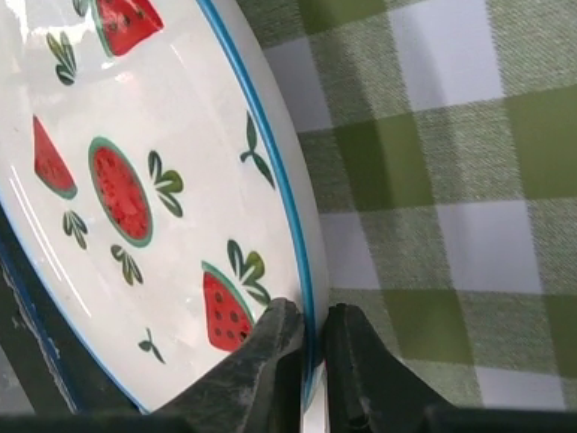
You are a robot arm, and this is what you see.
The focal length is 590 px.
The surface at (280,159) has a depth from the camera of 126 millimeters.
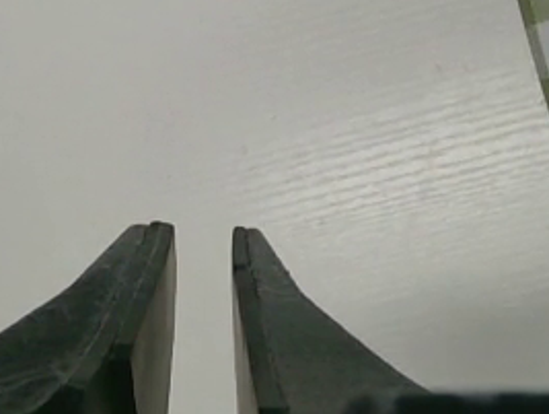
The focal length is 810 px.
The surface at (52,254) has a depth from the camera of 403 millimeters.
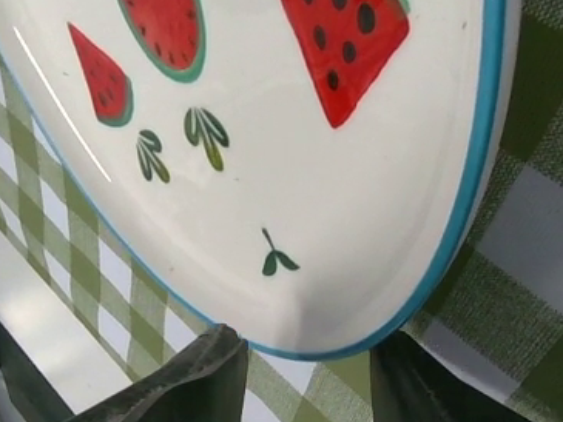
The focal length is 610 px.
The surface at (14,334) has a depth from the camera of 474 millimeters.
